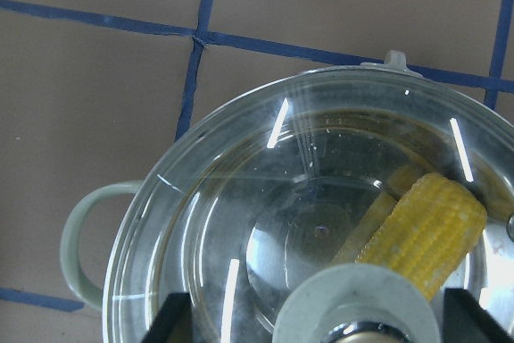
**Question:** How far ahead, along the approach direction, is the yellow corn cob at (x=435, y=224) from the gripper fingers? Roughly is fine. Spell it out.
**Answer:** three inches

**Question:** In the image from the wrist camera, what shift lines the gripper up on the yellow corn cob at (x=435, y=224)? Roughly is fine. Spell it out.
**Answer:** right three inches, then up zero inches

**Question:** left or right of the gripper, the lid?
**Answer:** left

